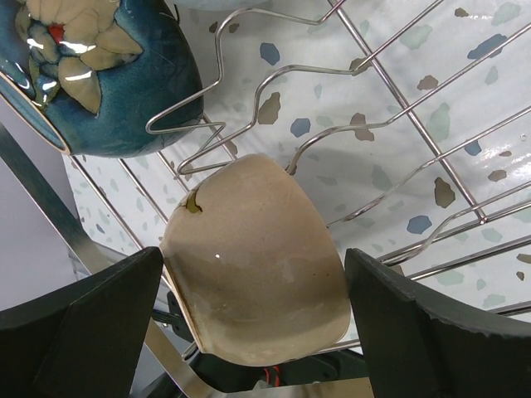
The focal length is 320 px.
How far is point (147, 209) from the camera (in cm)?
33.6
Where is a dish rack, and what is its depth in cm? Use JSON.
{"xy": [399, 153], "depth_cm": 19.5}
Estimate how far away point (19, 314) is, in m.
0.075
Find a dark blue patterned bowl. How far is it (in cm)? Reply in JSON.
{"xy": [91, 68], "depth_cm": 13.7}
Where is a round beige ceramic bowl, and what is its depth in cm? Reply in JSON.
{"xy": [255, 269], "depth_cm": 12.8}
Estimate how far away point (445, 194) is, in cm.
19.2
